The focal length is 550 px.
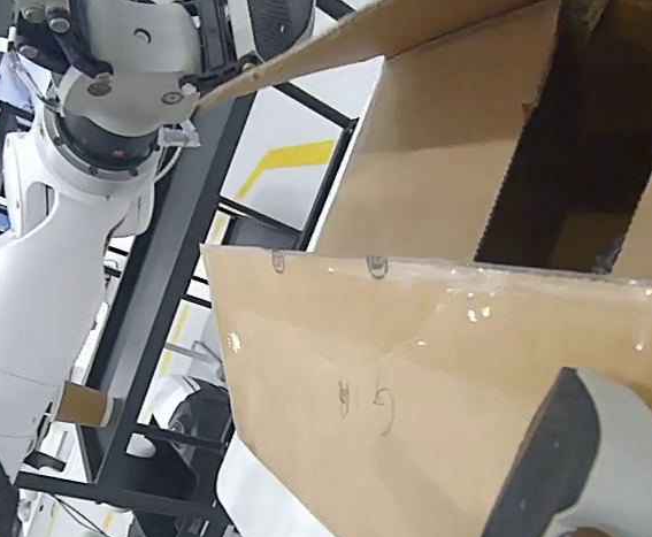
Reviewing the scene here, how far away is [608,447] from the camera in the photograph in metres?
0.079

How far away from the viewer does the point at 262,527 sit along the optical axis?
0.561m

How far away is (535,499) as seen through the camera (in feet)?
0.270

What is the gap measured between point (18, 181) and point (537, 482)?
1.272 ft

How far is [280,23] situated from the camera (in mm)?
287

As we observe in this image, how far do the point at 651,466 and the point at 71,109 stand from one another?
30.2 centimetres

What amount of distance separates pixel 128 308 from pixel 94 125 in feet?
2.415

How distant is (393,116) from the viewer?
0.308 meters

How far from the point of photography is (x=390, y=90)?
316 millimetres

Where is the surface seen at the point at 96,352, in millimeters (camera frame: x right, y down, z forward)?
(-424, 164, 993)

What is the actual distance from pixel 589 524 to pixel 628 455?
1.2 centimetres

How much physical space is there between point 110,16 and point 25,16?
4.5 cm

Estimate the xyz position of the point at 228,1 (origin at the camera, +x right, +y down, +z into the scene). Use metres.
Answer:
(-0.051, -0.136, 0.304)

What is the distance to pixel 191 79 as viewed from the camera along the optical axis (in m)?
0.292

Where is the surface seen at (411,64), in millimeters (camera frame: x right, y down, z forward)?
(44, -102, 304)

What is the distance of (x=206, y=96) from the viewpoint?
30.8cm

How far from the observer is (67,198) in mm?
370
